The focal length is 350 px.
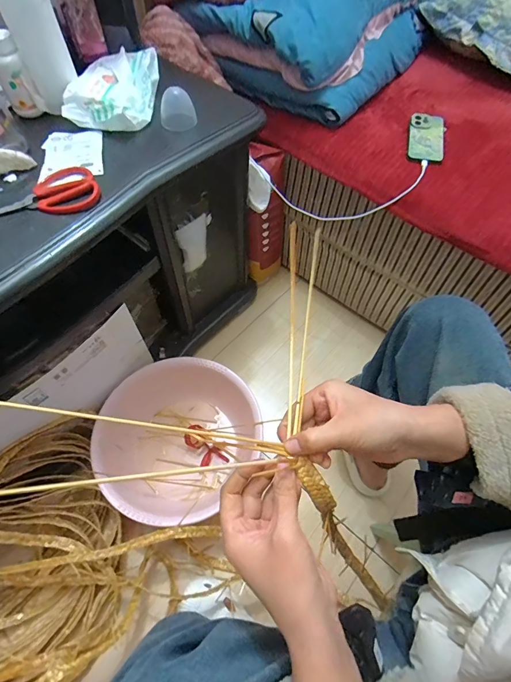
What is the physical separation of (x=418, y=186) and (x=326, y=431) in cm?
63.7

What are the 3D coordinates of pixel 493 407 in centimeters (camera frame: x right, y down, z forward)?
(21.8, 6.1, 32.2)

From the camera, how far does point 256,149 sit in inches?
32.00

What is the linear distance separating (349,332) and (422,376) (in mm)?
545

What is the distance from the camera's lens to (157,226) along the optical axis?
25.06 inches

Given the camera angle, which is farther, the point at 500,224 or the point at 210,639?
the point at 500,224

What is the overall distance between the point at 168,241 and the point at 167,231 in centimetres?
2.0

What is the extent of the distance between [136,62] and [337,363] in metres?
0.811

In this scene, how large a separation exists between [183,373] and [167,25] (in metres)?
0.757

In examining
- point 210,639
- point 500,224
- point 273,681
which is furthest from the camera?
point 500,224

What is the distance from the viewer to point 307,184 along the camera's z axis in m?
0.865

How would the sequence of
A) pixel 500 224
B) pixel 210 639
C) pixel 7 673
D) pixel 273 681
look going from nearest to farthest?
1. pixel 273 681
2. pixel 210 639
3. pixel 7 673
4. pixel 500 224

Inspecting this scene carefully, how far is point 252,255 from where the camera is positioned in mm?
977

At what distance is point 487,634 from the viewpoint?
7.50 inches

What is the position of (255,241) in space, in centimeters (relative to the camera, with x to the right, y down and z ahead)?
(0.1, -26.6, 94.2)

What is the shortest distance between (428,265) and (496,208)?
0.161m

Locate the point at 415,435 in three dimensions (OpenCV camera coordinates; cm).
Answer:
(14.3, 8.4, 31.3)

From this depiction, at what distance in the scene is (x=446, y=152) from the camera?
774mm

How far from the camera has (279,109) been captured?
810 mm

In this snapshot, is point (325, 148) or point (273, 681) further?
point (325, 148)

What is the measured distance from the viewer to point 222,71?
0.816m

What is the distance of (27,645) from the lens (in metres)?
0.644

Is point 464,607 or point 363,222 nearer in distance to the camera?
point 464,607
